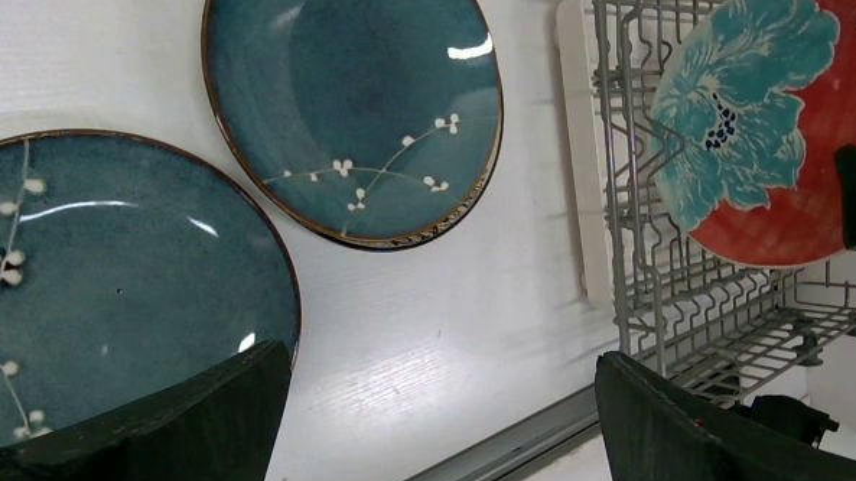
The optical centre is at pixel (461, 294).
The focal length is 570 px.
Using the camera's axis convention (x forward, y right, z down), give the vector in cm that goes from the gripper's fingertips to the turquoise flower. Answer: [28.6, 24.2, -21.0]
